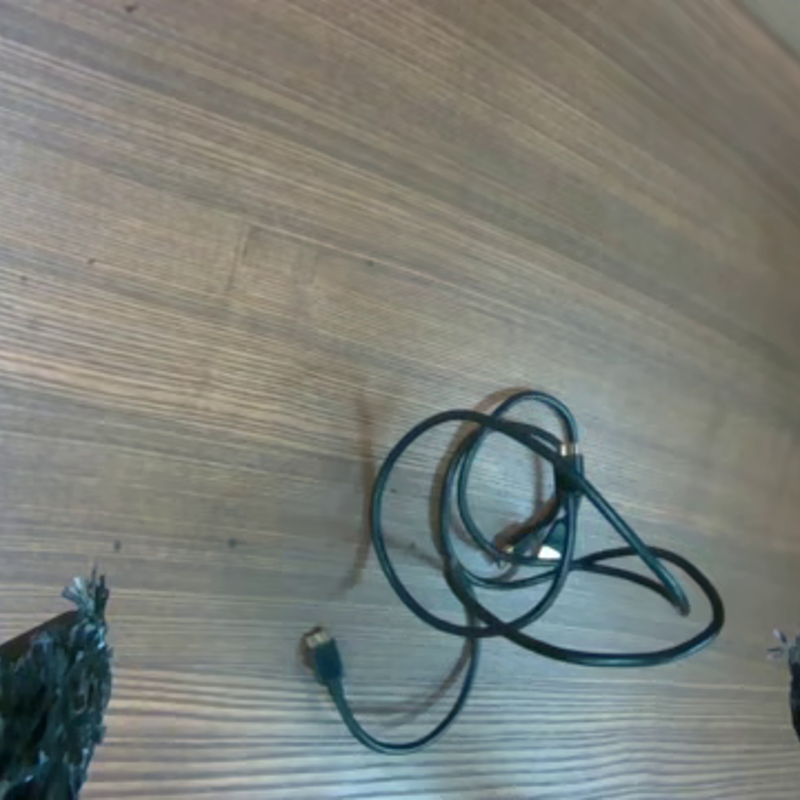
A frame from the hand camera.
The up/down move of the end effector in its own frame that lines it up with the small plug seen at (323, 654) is 22.3 cm down.
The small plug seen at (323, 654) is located 32.2 cm from the end effector's fingertips.
